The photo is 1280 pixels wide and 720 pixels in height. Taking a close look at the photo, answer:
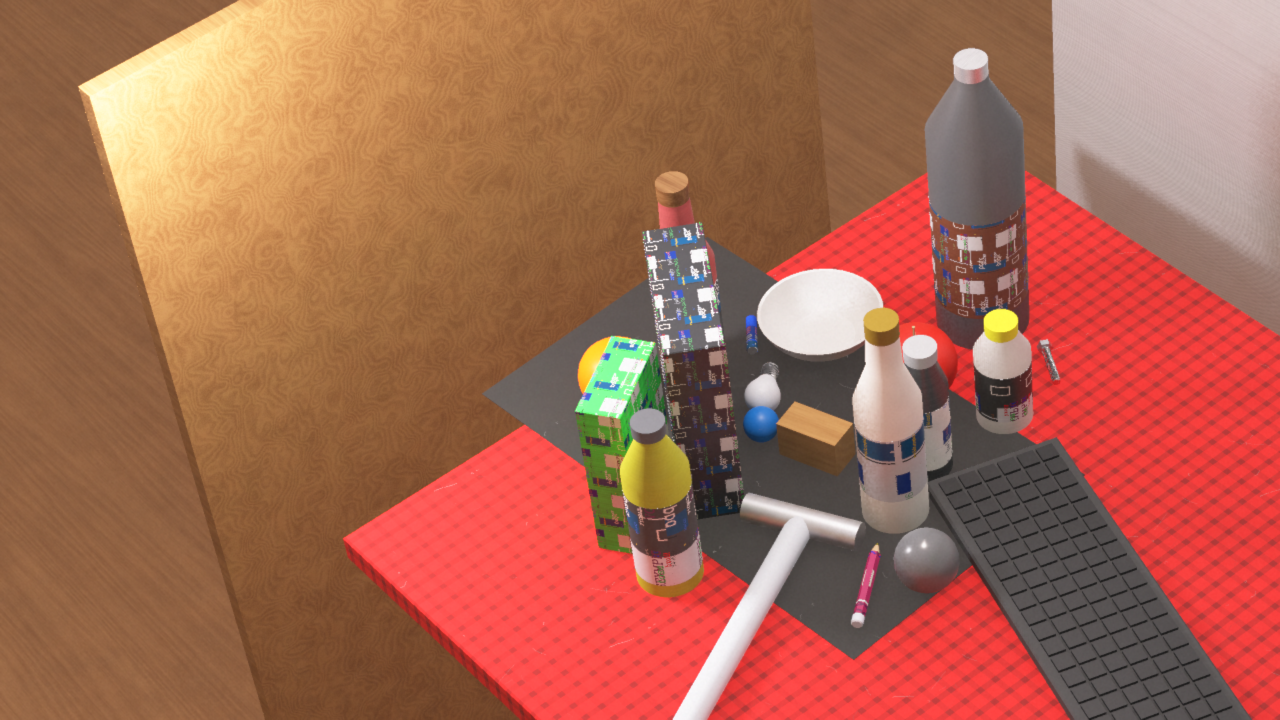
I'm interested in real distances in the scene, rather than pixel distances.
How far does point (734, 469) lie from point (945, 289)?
11.31 inches

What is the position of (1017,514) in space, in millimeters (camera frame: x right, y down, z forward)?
(332, 136, 2760)

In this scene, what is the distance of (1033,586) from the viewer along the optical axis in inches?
106.21

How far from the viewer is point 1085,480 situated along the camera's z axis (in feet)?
9.139

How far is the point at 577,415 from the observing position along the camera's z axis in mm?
2694

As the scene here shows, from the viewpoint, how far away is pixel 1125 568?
270.1 centimetres

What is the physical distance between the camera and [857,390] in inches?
106.34

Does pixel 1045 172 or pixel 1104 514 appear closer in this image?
pixel 1104 514

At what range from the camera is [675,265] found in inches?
108.69

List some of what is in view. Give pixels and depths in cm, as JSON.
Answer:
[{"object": "bottle", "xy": [660, 509], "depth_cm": 268.2}, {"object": "bowl", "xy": [817, 314], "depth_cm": 299.5}]

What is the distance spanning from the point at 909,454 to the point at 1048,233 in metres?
0.420

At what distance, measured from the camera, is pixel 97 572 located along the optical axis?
403.7 cm

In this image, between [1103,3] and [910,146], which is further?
[910,146]

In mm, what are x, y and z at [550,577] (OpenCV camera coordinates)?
(-79, 193, 2791)

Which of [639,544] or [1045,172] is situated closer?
[639,544]

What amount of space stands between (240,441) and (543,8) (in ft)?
1.708

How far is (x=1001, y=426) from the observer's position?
285.1cm

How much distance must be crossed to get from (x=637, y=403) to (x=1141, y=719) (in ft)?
1.663
